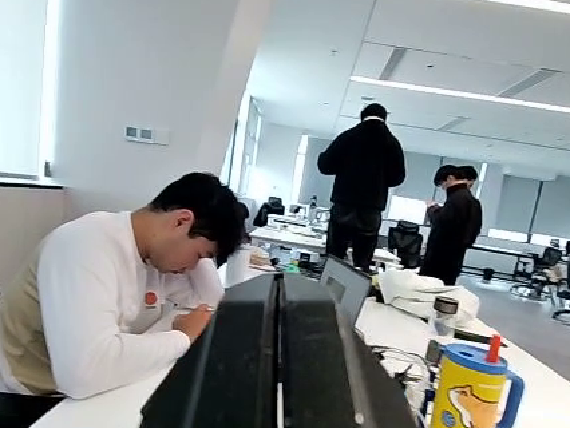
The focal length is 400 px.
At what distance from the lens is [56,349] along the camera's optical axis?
2.148ft

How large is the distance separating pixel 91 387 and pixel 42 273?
26.7cm

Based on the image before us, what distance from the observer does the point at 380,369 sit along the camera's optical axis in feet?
0.210

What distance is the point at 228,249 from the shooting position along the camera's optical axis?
100.3 cm

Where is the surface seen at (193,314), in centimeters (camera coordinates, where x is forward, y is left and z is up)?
(95.6, 22.3, -24.6)

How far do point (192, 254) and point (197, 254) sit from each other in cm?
1.4

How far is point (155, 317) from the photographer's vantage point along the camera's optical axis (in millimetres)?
1082

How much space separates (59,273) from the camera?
749mm

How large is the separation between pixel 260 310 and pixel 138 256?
954 mm

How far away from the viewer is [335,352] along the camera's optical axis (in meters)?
0.065

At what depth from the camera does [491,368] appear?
0.540 meters

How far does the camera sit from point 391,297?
1651 millimetres

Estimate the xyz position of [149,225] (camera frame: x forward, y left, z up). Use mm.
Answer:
(962, 325, -28)

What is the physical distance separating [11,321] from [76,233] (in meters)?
0.239

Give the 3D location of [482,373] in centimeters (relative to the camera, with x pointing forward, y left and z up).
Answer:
(53.7, -26.7, -21.7)

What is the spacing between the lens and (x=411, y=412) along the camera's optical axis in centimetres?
5.8
